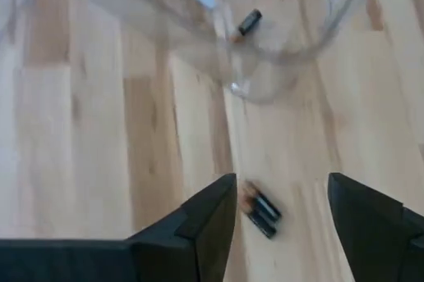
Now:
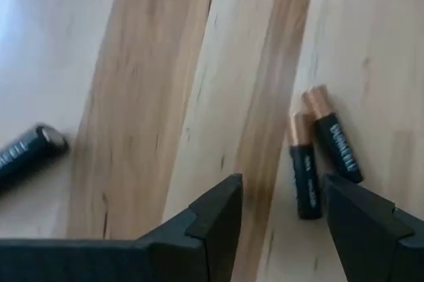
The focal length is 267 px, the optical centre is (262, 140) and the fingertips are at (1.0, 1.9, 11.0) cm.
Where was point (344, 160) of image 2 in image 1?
[269, 211]
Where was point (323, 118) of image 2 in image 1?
[254, 195]
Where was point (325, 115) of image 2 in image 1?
[254, 193]
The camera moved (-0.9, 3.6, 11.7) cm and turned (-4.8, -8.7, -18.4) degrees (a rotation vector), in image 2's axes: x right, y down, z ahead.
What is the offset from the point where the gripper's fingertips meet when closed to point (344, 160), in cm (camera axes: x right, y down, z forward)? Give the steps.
Same point in image 1: (269, 211)
Lens distortion: small
With the camera's turn undone = (269, 211) rotated by (4.8, 8.7, 18.4) degrees = (290, 193)
Disparity in x = 290 - 344 = -54 px
Pixels from centre = 290 - 262 = 28 px
Depth = (focal length · move right - pixels from centre · move ahead) / disparity = (267 · (-0.9) - 28 · 11.7) / (-54) = (-240.3 - 327.6) / (-54) = -567.9 / (-54) = 10.5 cm
Right of the camera = (x - centre x) · depth / focal length = (344 - 262) · 10.5 / 267 = 3.2 cm
Down from the camera = (y - centre y) · depth / focal length = (160 - 140) · 10.5 / 267 = 0.8 cm
From the fingertips = (right, down, depth) - fingertips = (3.2, 0.8, 10.5) - (1.0, 1.9, 11.0) = (2.2, -1.1, -0.5) cm
Would the fingertips close on that exact spot? maybe
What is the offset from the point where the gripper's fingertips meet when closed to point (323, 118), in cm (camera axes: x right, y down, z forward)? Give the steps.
Same point in image 1: (254, 195)
Lens distortion: small
With the camera's turn undone = (254, 195) rotated by (4.8, 8.7, 18.4) degrees = (281, 174)
Disparity in y = 174 - 118 = 56 px
Pixels from centre = 174 - 140 = 34 px
Depth = (focal length · move down - pixels from centre · move ahead) / disparity = (267 · 3.6 - 34 · 11.7) / 56 = (961.2 - 397.8) / 56 = 563.4 / 56 = 10.1 cm
Right of the camera = (x - centre x) · depth / focal length = (323 - 262) · 10.1 / 267 = 2.3 cm
Down from the camera = (y - centre y) · depth / focal length = (118 - 140) · 10.1 / 267 = -0.8 cm
From the fingertips = (right, down, depth) - fingertips = (2.3, -0.8, 10.1) - (1.0, 1.9, 11.0) = (1.3, -2.7, -0.9) cm
Would the fingertips close on that exact spot? no
